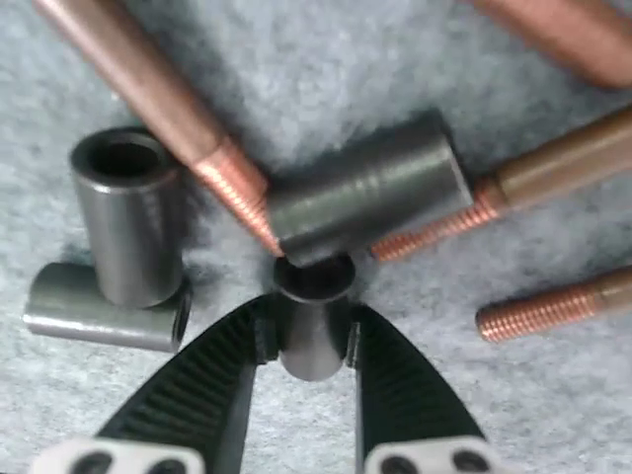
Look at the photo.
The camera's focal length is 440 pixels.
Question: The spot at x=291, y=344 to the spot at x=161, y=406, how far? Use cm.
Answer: 3.7

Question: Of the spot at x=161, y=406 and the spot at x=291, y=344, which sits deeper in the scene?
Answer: spot at x=291, y=344

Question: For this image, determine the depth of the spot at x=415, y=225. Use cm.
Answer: 9.2

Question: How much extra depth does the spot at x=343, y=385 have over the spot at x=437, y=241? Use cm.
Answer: 5.5

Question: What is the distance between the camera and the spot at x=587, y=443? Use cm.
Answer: 17.7

